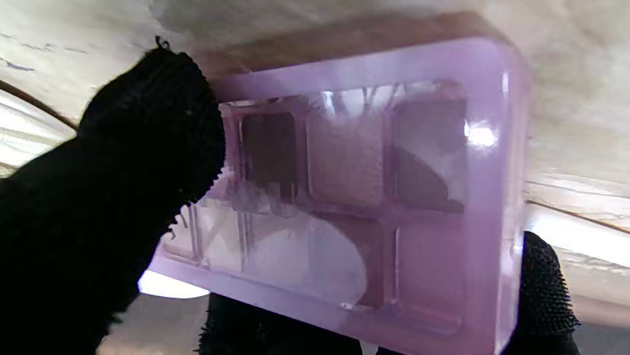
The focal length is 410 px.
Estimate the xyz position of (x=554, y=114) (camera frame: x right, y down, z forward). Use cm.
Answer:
(4.4, -1.2, 7.5)

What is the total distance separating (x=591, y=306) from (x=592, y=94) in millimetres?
539

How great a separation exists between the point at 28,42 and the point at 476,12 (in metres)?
0.102

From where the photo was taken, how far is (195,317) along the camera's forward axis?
1.703 ft

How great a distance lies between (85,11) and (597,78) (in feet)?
0.295

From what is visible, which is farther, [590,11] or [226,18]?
[226,18]

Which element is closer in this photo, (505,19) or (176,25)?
(505,19)

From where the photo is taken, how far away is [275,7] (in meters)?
0.066

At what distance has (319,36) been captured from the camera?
0.235 feet

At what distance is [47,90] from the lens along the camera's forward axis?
0.142m

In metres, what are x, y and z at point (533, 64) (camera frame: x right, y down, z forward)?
(0.033, -0.017, 0.062)

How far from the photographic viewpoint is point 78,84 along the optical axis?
0.128 metres

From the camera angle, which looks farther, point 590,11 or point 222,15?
point 222,15

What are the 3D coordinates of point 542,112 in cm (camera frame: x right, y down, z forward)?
(4.2, -1.2, 7.5)

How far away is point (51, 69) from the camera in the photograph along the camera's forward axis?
119 mm

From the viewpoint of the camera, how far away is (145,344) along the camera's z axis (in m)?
0.512

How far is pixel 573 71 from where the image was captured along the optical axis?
6.1 centimetres

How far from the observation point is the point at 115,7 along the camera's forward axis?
0.078 metres
